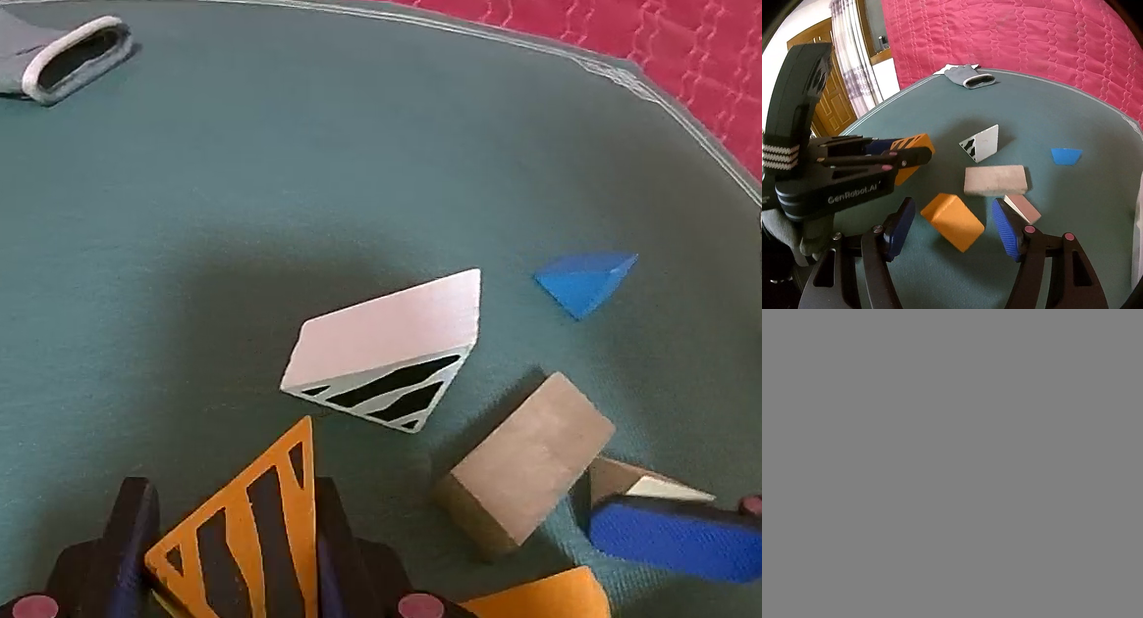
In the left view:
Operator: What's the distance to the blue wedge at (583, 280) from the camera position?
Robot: Maybe 22.6 cm.
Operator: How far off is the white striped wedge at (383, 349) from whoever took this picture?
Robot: It's about 16.1 cm away.
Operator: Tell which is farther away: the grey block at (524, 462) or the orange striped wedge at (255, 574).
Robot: The grey block is deeper.
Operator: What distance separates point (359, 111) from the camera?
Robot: I'd say 30.9 cm.
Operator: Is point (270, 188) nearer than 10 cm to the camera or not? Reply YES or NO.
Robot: NO
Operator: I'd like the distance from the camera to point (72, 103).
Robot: 25.0 cm, roughly.
